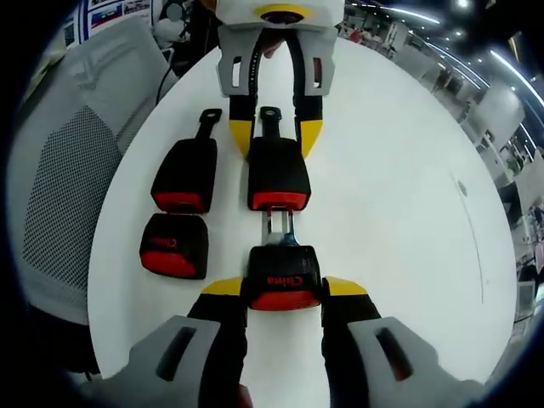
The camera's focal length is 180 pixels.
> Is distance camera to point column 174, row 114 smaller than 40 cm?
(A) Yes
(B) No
(A) Yes
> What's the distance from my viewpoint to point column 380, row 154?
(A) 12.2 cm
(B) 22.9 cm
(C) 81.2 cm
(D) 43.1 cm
(B) 22.9 cm
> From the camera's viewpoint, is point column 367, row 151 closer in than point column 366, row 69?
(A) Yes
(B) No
(A) Yes
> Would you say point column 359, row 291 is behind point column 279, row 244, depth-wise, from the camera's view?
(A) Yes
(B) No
(B) No
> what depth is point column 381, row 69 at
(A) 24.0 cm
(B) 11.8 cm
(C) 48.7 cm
(C) 48.7 cm
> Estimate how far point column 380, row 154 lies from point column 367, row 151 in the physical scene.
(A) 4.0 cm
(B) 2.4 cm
(B) 2.4 cm
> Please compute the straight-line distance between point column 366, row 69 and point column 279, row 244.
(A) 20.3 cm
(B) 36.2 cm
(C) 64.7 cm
(C) 64.7 cm
